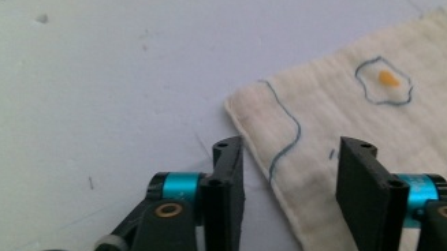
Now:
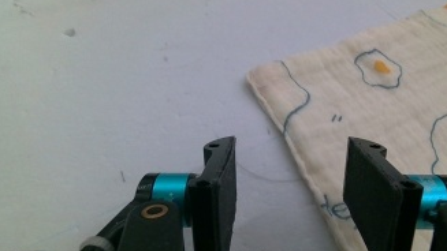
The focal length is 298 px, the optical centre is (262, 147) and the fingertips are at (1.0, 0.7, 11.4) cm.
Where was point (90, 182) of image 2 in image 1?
[56, 189]
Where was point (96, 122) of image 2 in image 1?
[65, 121]
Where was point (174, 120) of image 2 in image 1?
[150, 119]
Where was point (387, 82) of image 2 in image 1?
[396, 97]
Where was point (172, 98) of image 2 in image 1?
[150, 94]
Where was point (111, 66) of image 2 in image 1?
[85, 57]
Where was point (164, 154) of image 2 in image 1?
[139, 158]
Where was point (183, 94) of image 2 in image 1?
[162, 90]
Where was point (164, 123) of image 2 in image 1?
[140, 122]
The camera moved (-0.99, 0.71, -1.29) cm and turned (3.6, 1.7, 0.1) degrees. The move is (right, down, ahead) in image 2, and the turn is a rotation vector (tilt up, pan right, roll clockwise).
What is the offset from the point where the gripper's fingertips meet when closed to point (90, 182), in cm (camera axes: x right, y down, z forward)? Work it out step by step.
In image 1: (56, 189)
Lens distortion: small
Without the rotation = (56, 189) rotated by (-3.6, -1.7, -0.1) degrees = (40, 210)
Disparity in x = 40 - 90 = -50 px
Pixels from centre = 40 - 262 = -222 px
Depth = (focal length * move right - pixels from centre * move ahead) / disparity = (298 * (-0.99) - (-222) * (-1.29)) / (-50) = (-295.02 - 286.38) / (-50) = -581.4 / (-50) = 11.6 cm
Right of the camera = (x - centre x) * depth / focal length = (90 - 262) * 11.6 / 298 = -6.7 cm
Down from the camera = (y - centre y) * depth / focal length = (182 - 147) * 11.6 / 298 = 1.4 cm
From the fingertips = (right, down, depth) - fingertips = (-6.7, 1.4, 11.6) - (1.0, 0.7, 11.4) = (-7.7, 0.7, 0.2) cm
Between the fingers? no
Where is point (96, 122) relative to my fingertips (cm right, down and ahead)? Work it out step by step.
In image 1: (65, 121)
Lens distortion: small
Without the rotation = (65, 121) rotated by (-3.6, -1.7, -0.1) degrees = (53, 140)
Disparity in x = 53 - 96 = -43 px
Pixels from centre = 53 - 262 = -209 px
Depth = (focal length * move right - pixels from centre * move ahead) / disparity = (298 * (-0.99) - (-209) * (-1.29)) / (-43) = (-295.02 - 269.61) / (-43) = -564.63 / (-43) = 13.1 cm
Right of the camera = (x - centre x) * depth / focal length = (96 - 262) * 13.1 / 298 = -7.3 cm
Down from the camera = (y - centre y) * depth / focal length = (122 - 147) * 13.1 / 298 = -1.1 cm
From the fingertips = (right, down, depth) - fingertips = (-7.3, -1.1, 13.1) - (1.0, 0.7, 11.4) = (-8.3, -1.8, 1.7) cm
Between the fingers? no
